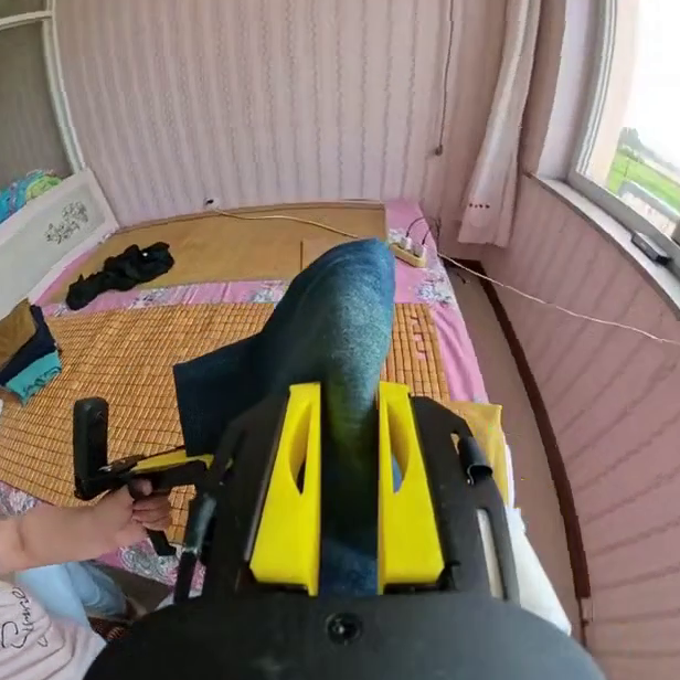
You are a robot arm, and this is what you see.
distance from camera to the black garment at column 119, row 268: 1.37 metres.
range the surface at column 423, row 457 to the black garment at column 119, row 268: 1.79 metres.
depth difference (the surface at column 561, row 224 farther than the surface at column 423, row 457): 1.14 metres.
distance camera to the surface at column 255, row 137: 1.72 metres.
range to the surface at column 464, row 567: 0.05 metres.
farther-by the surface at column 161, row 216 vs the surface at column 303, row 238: 0.49 metres.
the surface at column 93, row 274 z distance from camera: 1.39 metres.
